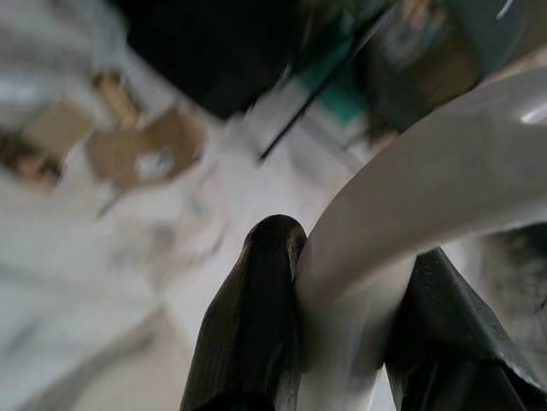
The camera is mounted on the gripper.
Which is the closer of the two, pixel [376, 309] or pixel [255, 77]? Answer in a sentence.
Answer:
Comparing pixel [376, 309] with pixel [255, 77], the nearer to the camera is pixel [376, 309].
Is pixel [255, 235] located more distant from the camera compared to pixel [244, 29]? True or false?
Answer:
False.
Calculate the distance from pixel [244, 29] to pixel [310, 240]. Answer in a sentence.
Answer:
The segment joining pixel [244, 29] and pixel [310, 240] has a length of 93.8 cm.
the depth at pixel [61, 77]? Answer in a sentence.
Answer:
The depth of pixel [61, 77] is 79.5 cm.
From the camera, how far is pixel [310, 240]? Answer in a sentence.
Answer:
The distance from the camera to pixel [310, 240] comes out to 6.9 cm.
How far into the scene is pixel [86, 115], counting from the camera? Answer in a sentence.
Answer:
The depth of pixel [86, 115] is 77.6 cm.
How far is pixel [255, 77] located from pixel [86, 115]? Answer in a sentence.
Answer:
A string stretched from pixel [255, 77] to pixel [86, 115] would measure 41.8 cm.
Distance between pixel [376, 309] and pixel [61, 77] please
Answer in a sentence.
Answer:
The vector from pixel [376, 309] to pixel [61, 77] has a length of 94.3 cm.
